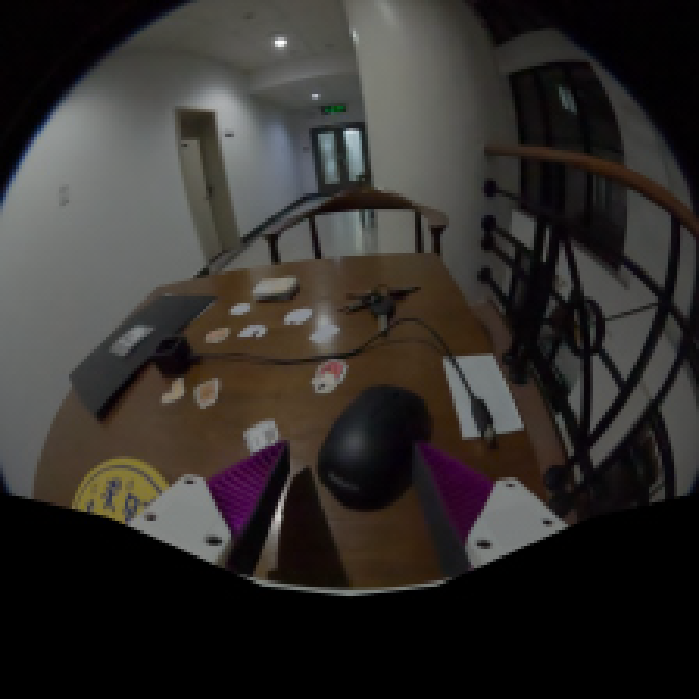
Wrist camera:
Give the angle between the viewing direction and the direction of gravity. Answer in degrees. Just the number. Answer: 51
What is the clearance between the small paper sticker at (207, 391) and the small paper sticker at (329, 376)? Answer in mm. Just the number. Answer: 107
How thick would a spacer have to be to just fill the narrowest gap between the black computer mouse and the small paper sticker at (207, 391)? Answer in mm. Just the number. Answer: 149
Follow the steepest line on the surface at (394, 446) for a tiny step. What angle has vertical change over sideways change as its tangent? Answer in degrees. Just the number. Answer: 44
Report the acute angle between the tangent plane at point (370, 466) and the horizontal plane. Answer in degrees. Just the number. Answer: 39
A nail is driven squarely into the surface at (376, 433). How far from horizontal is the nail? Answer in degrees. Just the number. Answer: 71
